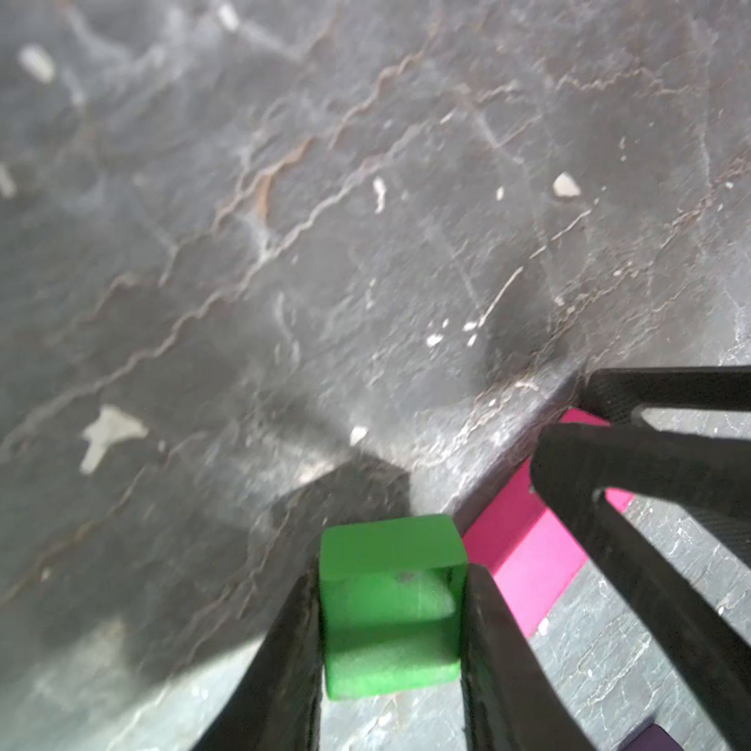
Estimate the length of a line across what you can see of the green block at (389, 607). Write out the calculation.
Actual size ≈ 2.7 cm
Endpoints: (321, 613), (462, 602)
Apparent size = √((462 - 321)² + (613 - 602)²) = 141 px
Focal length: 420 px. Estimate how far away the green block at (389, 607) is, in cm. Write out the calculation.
Distance from the camera = focal length · actual size / apparent size = 420 · 2.7 / 141 = 8.0 cm
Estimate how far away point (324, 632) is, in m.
0.079
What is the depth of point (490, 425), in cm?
10.6
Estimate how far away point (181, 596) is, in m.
0.079
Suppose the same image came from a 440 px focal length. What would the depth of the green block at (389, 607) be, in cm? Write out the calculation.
Distance from the camera = focal length · actual size / apparent size = 440 · 2.7 / 141 = 8.4 cm
